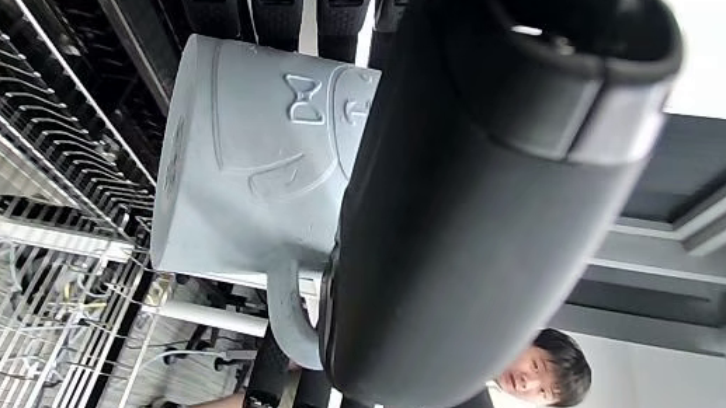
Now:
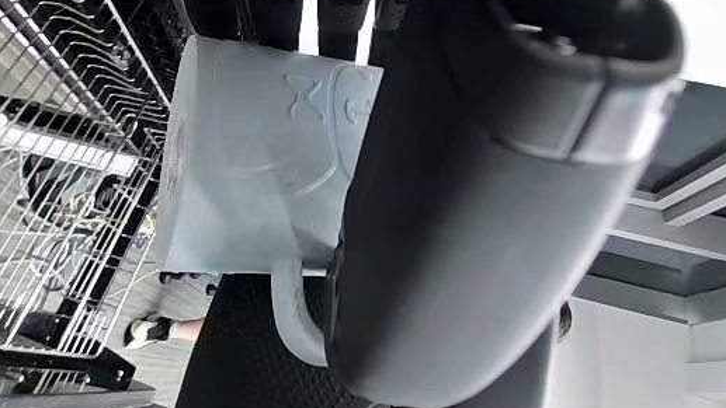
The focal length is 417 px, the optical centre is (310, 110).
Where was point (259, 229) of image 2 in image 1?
moved
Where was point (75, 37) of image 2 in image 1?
[59, 136]
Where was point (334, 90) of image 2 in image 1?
moved
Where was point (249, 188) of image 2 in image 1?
moved
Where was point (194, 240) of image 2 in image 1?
moved
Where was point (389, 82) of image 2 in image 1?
on the gripper
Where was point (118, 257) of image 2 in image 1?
[116, 359]
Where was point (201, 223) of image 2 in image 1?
moved
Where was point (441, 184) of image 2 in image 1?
on the gripper
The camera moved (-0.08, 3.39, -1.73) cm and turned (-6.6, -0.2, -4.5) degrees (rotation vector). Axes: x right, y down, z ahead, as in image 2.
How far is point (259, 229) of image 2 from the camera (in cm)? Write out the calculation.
Same point in image 1: it moved, so can't triangulate
Estimated depth: about 10.7 cm
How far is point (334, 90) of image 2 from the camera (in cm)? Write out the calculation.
Same point in image 1: it moved, so can't triangulate
Estimated depth: about 11.9 cm
